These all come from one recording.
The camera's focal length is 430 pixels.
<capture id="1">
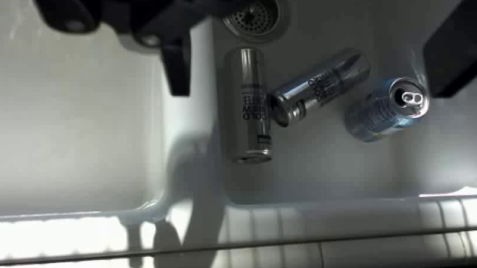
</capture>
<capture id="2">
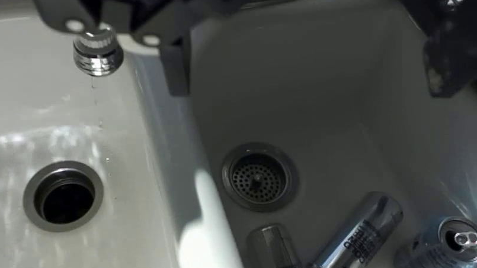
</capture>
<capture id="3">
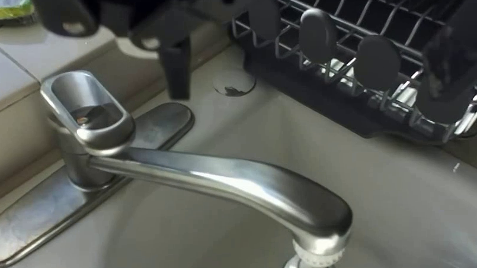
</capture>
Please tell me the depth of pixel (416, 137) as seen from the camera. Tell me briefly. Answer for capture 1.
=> Roughly 35.1 centimetres from the viewpoint.
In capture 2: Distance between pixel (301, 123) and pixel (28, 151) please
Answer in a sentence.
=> It comes to 30.0 centimetres.
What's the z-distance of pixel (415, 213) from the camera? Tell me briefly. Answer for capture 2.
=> Estimated at 47.5 centimetres.
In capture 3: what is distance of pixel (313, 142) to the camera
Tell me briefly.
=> 52.3 centimetres or so.
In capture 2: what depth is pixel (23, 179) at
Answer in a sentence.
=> Pixel (23, 179) sits about 41.3 centimetres away.
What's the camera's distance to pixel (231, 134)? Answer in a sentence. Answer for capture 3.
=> I'd estimate 52.7 centimetres.
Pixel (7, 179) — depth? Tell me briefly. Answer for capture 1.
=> Roughly 26.7 centimetres.
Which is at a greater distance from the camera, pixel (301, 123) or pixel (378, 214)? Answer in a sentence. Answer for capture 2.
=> The farther one is pixel (301, 123).
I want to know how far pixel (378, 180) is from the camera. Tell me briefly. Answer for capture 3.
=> 48.8 centimetres or so.
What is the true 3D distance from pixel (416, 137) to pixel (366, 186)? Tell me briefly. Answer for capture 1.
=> Approximately 6.1 centimetres.
